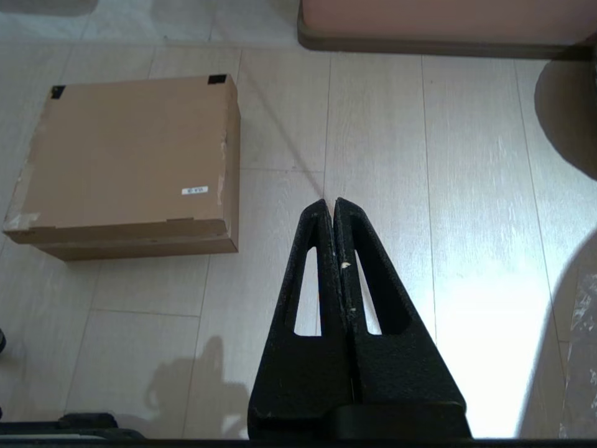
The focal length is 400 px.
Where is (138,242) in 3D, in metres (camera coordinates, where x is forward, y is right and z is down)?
(0.667, -0.265, 0.030)

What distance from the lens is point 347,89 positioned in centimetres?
85.7

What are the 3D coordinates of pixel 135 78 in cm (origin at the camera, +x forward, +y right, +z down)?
(89.4, -36.3, -32.5)

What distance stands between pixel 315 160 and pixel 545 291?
47.7 centimetres

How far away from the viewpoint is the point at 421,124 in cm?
81.6

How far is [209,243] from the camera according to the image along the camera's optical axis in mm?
692

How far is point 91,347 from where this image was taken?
0.693 m

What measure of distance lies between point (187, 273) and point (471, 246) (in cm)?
51.8

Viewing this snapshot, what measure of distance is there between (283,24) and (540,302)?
78.7 cm

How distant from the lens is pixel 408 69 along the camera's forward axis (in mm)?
868

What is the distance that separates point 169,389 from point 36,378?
0.767ft

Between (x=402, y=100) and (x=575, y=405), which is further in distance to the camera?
(x=402, y=100)

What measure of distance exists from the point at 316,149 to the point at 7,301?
645 millimetres

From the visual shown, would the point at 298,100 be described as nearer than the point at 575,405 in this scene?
No

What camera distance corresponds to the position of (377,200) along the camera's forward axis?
0.763 metres

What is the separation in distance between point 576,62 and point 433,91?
321mm

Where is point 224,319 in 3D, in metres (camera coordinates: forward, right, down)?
(0.700, -0.130, 0.166)

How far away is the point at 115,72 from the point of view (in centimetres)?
90.0

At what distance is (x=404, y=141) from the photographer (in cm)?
80.5

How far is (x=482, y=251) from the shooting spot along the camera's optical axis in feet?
2.359
